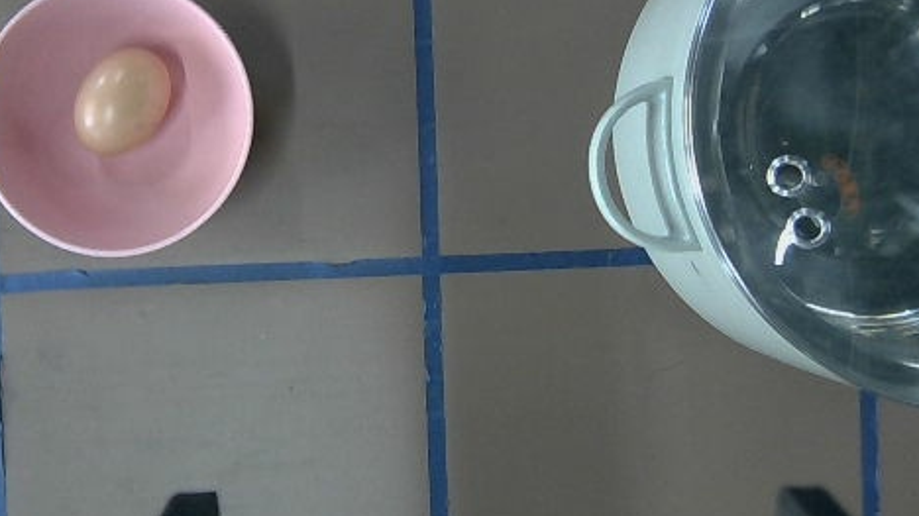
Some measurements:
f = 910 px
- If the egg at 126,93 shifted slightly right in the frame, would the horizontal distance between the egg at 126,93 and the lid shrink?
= yes
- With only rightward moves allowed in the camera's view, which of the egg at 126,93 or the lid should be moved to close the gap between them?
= the egg
